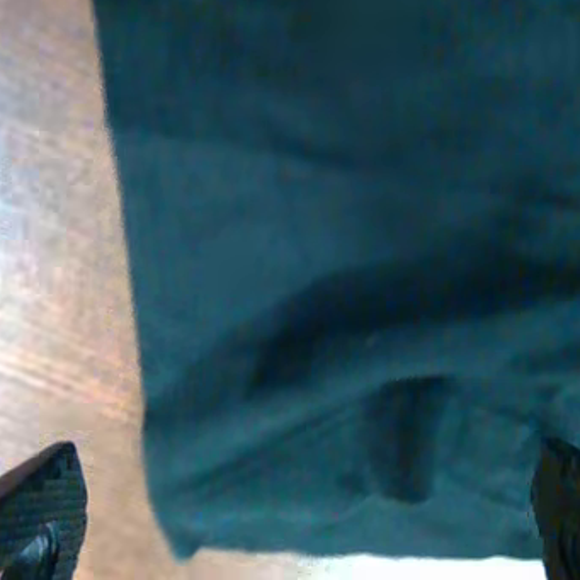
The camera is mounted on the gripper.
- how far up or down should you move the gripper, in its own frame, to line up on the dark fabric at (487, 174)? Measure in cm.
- The gripper should go 3.9 centimetres up.
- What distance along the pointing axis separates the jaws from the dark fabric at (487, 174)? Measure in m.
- The dark fabric at (487, 174): 0.048 metres.
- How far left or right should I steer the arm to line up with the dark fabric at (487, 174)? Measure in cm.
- My estimate is 3.9 centimetres to the right.
